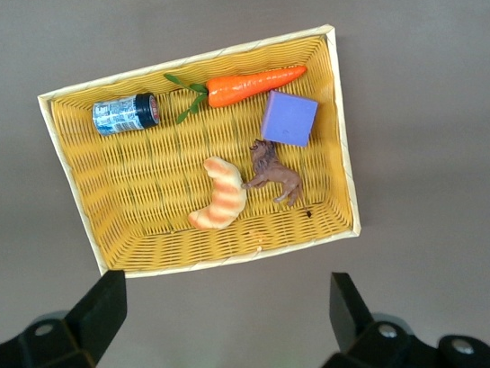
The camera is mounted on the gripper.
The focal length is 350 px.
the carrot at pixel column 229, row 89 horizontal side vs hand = left
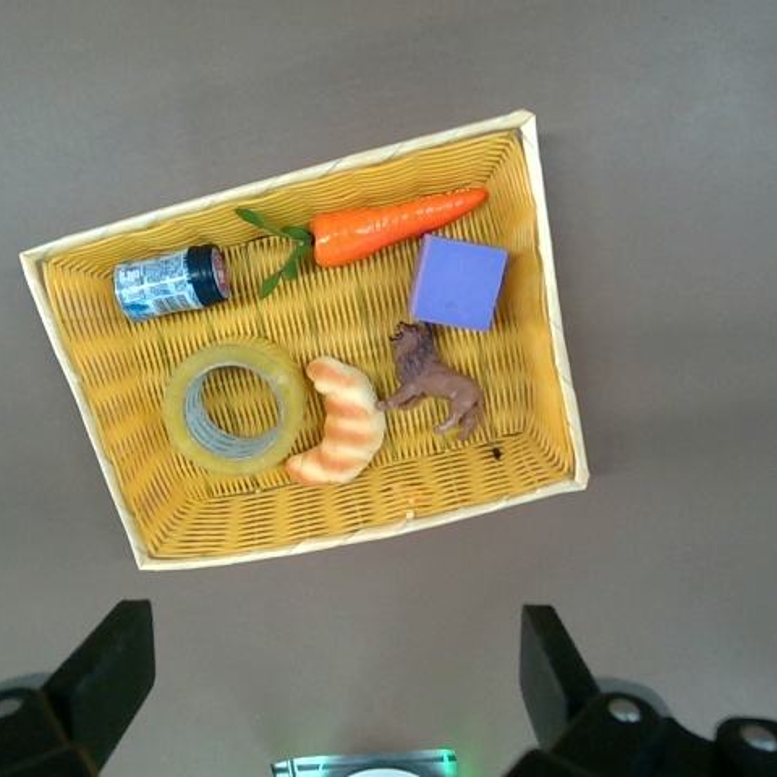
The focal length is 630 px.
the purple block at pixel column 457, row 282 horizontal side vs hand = right
